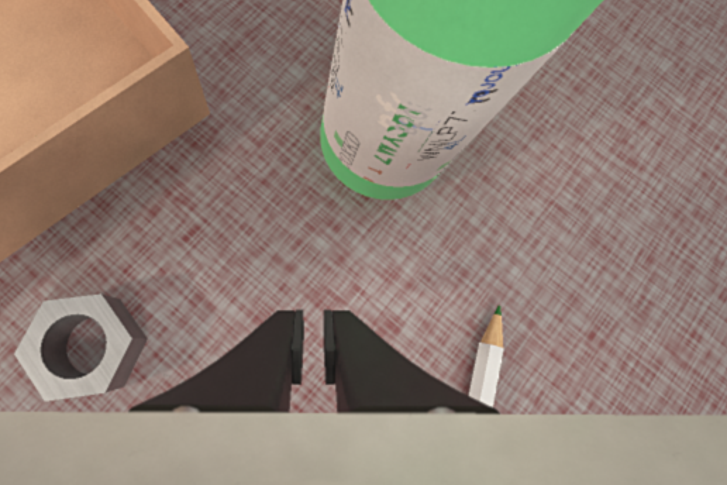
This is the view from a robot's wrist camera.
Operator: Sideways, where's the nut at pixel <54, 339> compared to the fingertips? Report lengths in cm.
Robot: left by 8.9
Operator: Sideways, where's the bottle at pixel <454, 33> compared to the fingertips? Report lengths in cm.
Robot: right by 2.7
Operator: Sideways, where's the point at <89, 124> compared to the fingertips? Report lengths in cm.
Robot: left by 7.1
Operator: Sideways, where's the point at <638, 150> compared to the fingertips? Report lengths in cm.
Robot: right by 14.2
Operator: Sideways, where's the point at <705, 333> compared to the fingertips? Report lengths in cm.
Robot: right by 15.8
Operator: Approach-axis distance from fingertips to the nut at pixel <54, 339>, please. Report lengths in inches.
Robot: 0.6
